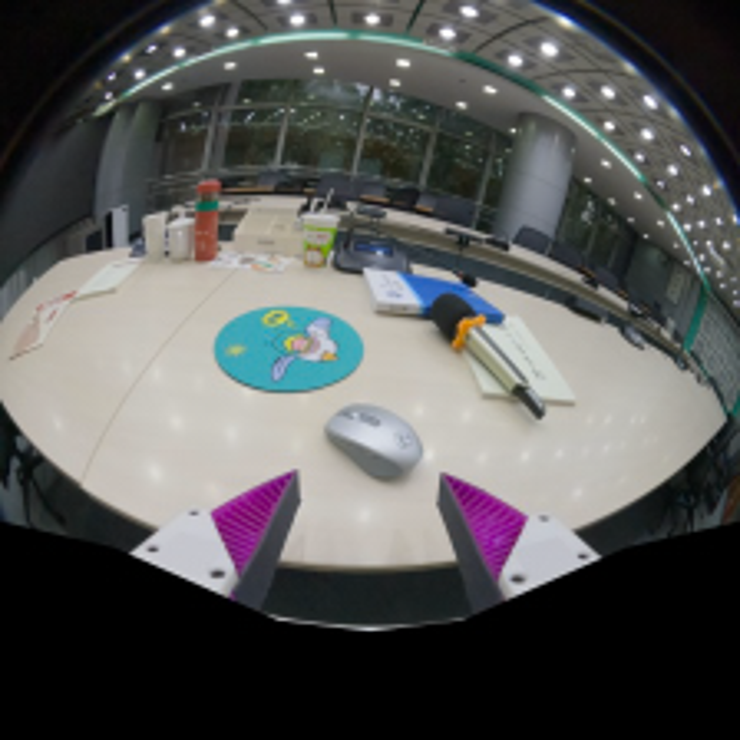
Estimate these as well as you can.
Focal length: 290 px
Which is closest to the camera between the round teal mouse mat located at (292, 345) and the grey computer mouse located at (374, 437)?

The grey computer mouse.

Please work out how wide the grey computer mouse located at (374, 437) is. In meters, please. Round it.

0.06m.

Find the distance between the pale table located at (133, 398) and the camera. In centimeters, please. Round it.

26cm.

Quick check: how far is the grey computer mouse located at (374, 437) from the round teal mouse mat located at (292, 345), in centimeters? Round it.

21cm.

